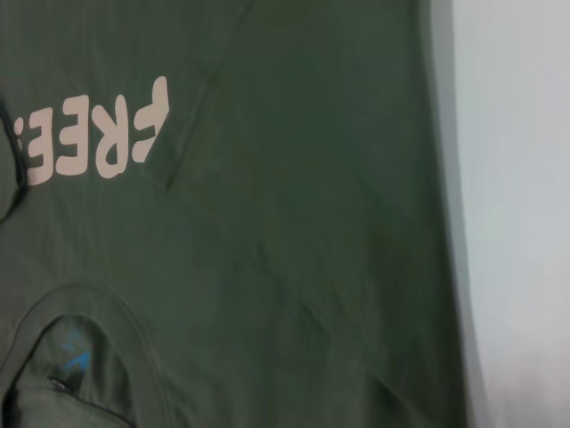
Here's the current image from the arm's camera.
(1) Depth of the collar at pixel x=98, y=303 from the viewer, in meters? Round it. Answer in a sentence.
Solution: The collar at pixel x=98, y=303 appears at a camera distance of 0.33 m.
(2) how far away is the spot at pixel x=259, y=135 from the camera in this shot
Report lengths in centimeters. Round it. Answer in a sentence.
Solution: Looking through the camera, the spot at pixel x=259, y=135 is about 27 cm away.
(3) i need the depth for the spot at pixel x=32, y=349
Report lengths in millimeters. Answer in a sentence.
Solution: The camera is separated from the spot at pixel x=32, y=349 by 369 mm.
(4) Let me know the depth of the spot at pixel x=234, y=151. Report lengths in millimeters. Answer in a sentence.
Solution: The z-distance from the camera to the spot at pixel x=234, y=151 is 278 mm.
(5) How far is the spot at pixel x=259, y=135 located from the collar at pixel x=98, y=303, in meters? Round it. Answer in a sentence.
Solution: The vector from the spot at pixel x=259, y=135 to the collar at pixel x=98, y=303 has a length of 0.15 m.
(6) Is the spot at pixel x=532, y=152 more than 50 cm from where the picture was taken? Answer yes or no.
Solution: no
